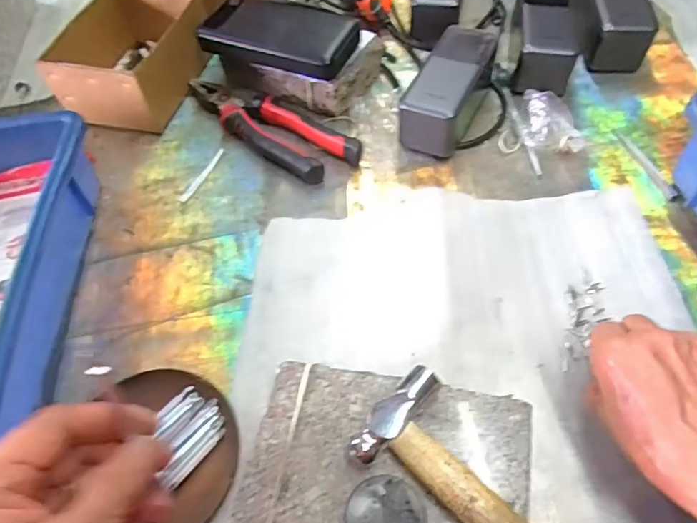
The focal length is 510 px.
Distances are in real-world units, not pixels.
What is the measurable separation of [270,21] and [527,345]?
375 millimetres

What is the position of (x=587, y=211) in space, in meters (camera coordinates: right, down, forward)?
(0.200, -0.042, 0.436)

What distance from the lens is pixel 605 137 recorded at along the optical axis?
1.595 ft

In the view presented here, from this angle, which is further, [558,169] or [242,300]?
[558,169]

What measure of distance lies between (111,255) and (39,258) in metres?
0.081

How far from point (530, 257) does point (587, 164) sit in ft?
0.413

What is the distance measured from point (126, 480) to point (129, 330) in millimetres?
213

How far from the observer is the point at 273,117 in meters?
0.508

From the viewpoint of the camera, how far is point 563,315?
38.6 centimetres

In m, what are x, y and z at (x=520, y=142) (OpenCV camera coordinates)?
(0.160, -0.111, 0.487)

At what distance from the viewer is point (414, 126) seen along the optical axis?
0.467 meters

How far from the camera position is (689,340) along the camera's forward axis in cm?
28.3

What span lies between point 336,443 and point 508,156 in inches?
12.60

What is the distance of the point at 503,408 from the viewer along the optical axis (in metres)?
0.288

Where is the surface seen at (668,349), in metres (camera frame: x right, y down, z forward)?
(0.172, 0.048, 0.281)

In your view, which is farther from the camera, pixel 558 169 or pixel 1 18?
pixel 1 18

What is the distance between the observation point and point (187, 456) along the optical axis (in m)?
0.325

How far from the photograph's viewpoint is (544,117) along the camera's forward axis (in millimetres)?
461

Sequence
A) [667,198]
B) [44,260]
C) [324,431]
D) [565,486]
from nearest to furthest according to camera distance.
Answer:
[324,431], [565,486], [44,260], [667,198]

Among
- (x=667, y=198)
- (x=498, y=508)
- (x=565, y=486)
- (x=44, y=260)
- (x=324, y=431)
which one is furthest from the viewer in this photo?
(x=667, y=198)

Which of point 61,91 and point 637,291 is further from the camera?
point 61,91

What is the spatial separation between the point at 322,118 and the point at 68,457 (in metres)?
0.393

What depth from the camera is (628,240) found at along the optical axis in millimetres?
421
